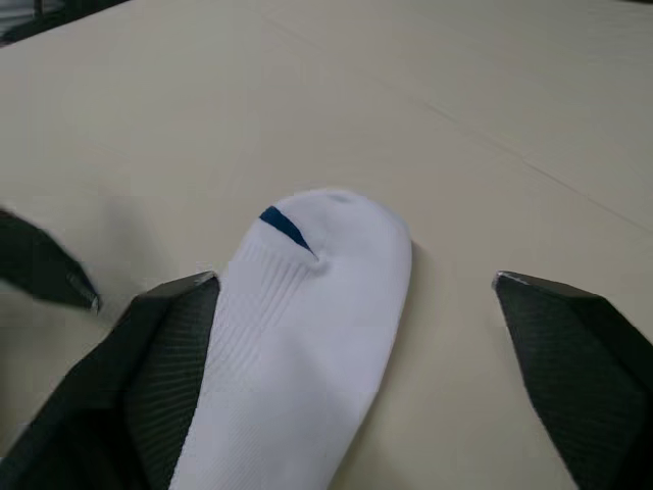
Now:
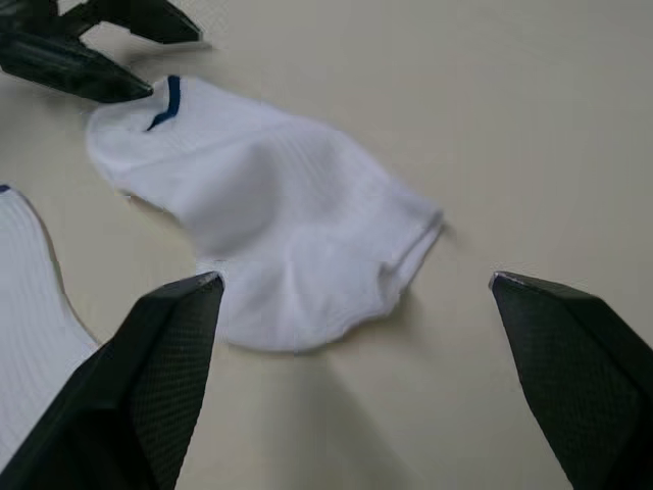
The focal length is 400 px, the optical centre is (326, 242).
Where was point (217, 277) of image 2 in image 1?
on the gripper
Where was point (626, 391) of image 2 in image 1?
on the gripper
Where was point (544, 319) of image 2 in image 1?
on the gripper
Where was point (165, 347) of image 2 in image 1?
on the gripper
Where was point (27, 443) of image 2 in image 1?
on the gripper
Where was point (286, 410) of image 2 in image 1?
out of view
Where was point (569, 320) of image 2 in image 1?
on the gripper
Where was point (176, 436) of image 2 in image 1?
on the gripper
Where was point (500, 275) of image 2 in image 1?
on the gripper
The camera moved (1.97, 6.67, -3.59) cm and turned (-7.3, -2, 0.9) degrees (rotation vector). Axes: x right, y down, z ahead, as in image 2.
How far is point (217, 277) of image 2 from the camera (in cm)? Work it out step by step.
Same point in image 1: it moves with the camera, so can't triangulate
Estimated depth: about 10.2 cm
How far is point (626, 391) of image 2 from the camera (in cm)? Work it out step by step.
Same point in image 1: it moves with the camera, so can't triangulate
Estimated depth: about 5.8 cm
